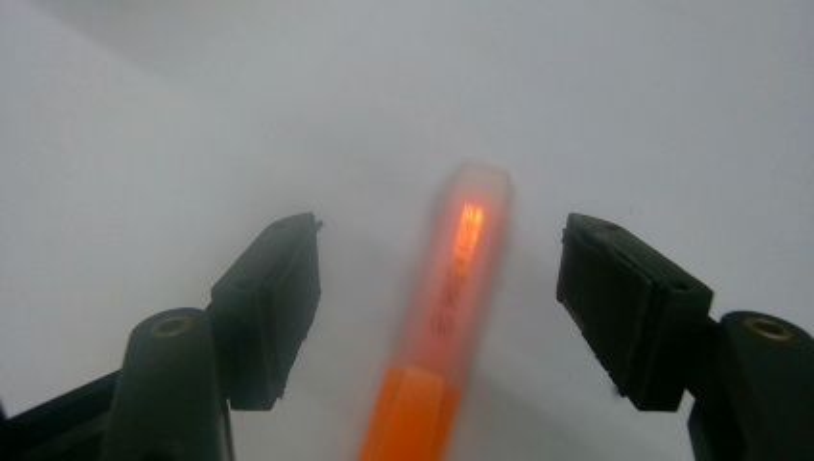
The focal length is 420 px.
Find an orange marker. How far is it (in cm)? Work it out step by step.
Position in the image: (423, 385)
Endpoints: (411, 309), (477, 329)
Size in pixels = sqrt((477 - 411)^2 + (329 - 309)^2) = 69 px
Real size ≈ 2.2 cm
Depth = focal length * real size / size in pixels = 420 * 2.2 / 69 = 13.4 cm
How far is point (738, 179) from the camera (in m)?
0.175
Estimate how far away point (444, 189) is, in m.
0.168
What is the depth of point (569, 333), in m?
0.148
